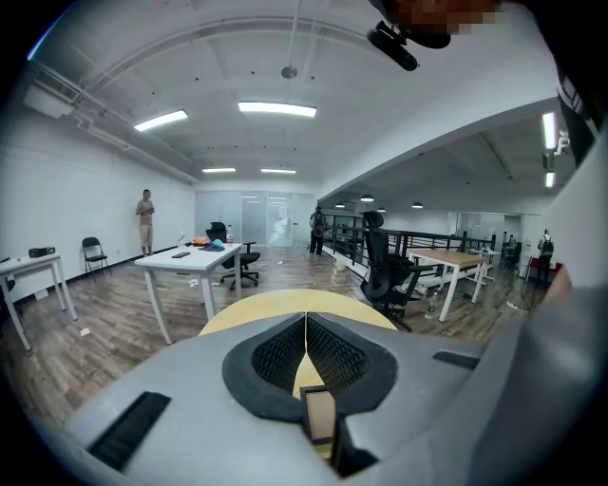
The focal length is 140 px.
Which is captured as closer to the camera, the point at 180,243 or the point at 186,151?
the point at 180,243

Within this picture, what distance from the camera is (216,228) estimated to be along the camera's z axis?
2.23 metres

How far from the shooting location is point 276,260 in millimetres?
3952

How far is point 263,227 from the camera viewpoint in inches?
238.01

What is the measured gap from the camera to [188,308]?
138.2 cm

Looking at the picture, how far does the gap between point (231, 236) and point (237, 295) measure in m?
0.78

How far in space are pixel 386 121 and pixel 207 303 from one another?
11.320 feet

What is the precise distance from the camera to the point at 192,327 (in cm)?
110.2

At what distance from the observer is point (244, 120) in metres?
2.92

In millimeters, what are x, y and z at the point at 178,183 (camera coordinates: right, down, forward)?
(-4839, -2257, 4153)

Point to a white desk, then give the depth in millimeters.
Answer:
[186, 262], 801 millimeters

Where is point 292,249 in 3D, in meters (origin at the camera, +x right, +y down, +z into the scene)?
(-0.544, 0.258, 5.775)

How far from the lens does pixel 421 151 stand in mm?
1470

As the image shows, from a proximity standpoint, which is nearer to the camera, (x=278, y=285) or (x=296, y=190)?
(x=278, y=285)

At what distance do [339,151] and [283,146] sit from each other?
80.06 inches

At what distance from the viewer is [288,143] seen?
429.9cm

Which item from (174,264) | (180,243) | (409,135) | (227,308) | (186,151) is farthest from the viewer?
(186,151)

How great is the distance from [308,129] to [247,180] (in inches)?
137.48
